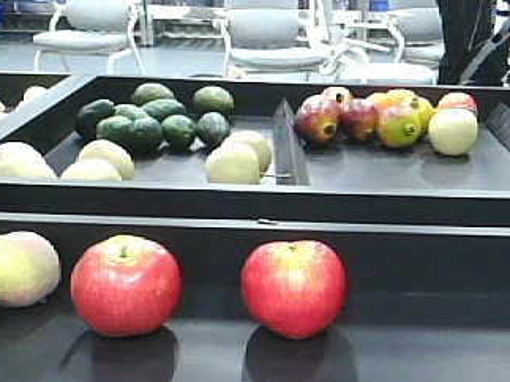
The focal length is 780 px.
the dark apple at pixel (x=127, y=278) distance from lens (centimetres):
69
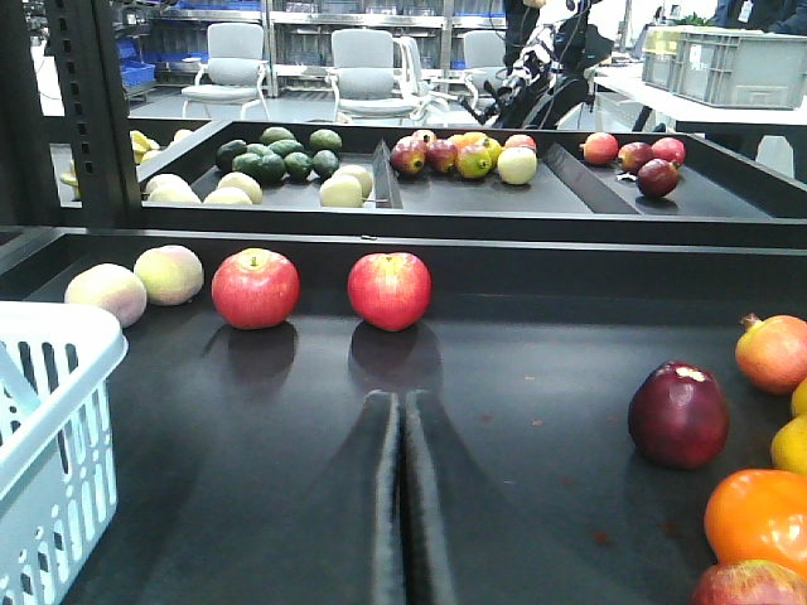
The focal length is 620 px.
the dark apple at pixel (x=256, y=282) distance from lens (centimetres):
69
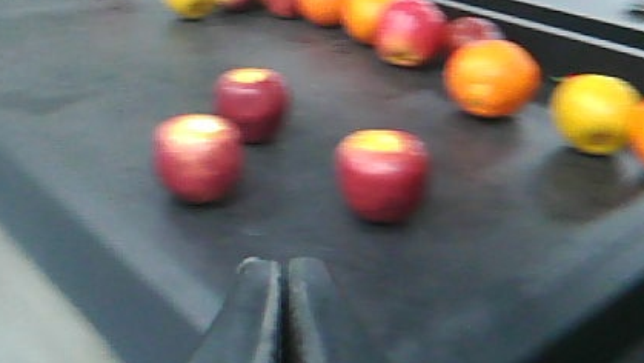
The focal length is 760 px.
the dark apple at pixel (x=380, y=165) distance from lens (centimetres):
63
